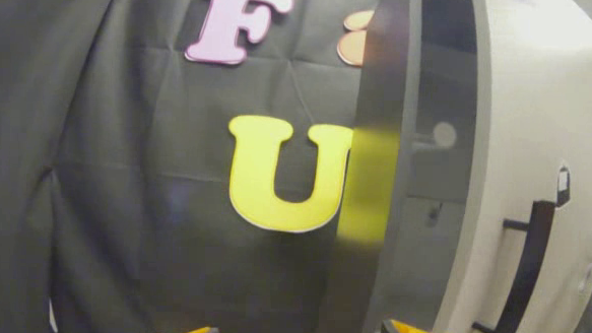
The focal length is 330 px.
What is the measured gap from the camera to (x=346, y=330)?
0.375 m

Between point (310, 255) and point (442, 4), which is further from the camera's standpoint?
point (310, 255)

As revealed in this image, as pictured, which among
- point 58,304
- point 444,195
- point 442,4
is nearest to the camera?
point 442,4

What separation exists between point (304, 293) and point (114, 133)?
705mm

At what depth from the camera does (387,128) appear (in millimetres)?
377

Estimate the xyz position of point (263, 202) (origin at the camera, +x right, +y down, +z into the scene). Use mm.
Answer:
(-80, 101, 792)

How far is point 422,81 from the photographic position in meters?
0.628

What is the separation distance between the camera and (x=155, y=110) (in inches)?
32.22

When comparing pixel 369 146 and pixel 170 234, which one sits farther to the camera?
pixel 170 234

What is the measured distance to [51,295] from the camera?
69.6cm

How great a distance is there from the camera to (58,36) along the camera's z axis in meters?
0.670

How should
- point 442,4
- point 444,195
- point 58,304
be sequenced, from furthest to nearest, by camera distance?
point 58,304 → point 444,195 → point 442,4

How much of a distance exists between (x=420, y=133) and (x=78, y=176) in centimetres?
87.5

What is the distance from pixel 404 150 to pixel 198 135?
24.62 inches

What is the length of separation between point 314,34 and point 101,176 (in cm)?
77.3

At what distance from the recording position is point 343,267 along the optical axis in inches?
19.31

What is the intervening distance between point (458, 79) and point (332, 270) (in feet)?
1.751

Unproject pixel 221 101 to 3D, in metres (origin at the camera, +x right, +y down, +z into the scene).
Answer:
(-0.200, -0.201, 0.843)

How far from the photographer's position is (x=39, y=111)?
651 mm

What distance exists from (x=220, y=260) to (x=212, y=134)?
1.212 feet

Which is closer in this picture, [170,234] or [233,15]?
[170,234]

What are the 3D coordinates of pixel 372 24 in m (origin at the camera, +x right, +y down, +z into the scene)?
(0.152, -0.326, 0.586)

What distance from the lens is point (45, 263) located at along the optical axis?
2.131 ft
